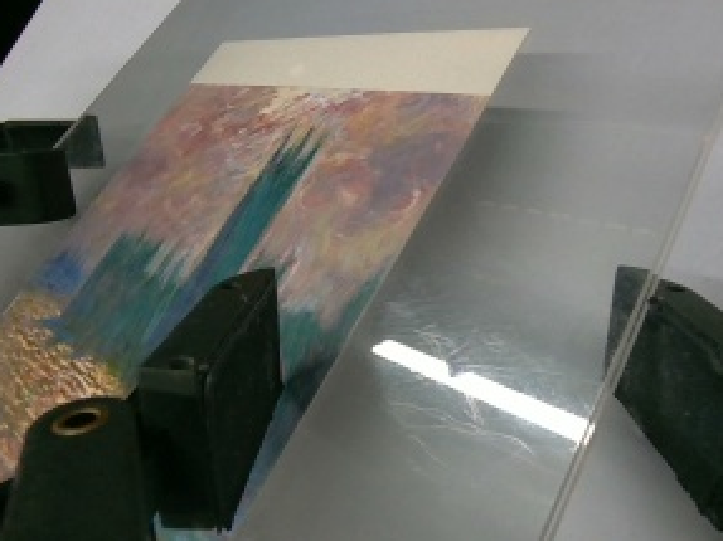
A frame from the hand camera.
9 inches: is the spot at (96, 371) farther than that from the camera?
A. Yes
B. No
B
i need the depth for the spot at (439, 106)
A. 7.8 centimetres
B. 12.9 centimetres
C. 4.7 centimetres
B
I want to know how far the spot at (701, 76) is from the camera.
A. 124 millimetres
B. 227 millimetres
A
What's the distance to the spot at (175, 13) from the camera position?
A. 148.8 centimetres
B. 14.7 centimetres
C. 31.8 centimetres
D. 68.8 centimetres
C
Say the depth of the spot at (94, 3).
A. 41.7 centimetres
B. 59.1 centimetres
A
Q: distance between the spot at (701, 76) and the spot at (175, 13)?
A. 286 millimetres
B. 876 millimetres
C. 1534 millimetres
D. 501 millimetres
A
